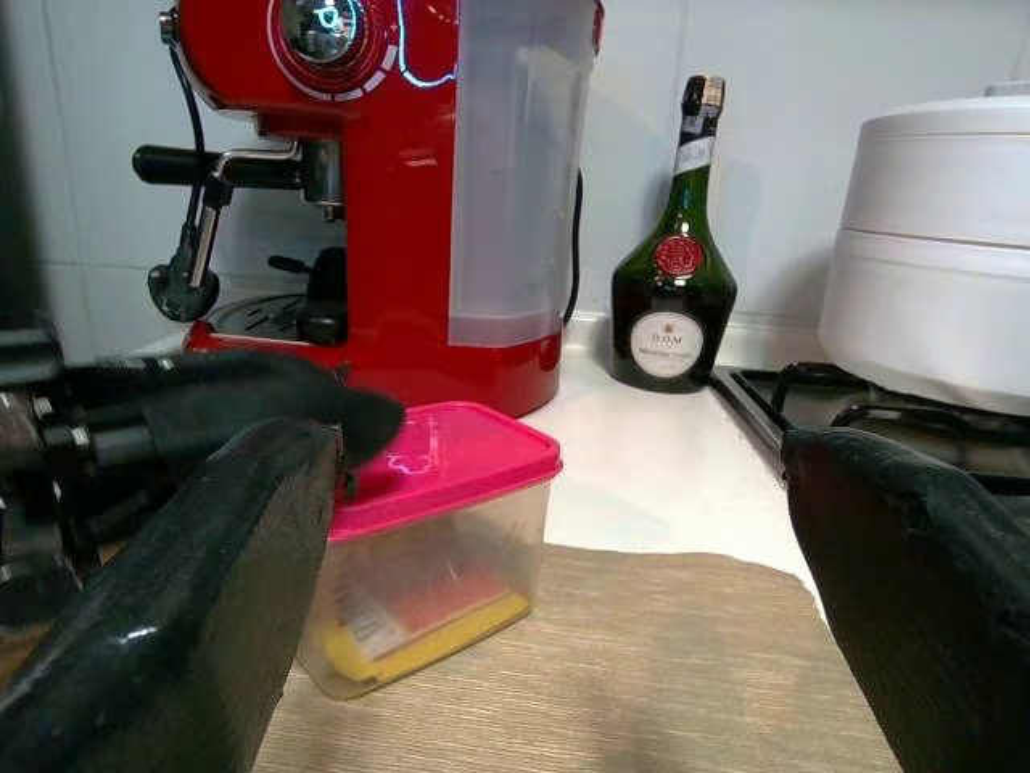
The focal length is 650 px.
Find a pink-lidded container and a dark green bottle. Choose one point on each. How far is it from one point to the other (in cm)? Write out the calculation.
Pink-lidded container: pixel (441, 519), depth ~ 20.1 cm
Dark green bottle: pixel (673, 289), depth ~ 50.4 cm
Gap in the image plane ~ 18.7 cm
Depth gap = 50.4 - 20.1 = 30.3 cm
Straight-line distance = sqrt(gap in the image plane**2 + depth gap**2) = sqrt(18.7**2 + 30.3**2) = 35.6 cm
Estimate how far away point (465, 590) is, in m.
0.215
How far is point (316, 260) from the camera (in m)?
0.594
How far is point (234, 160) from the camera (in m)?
0.426
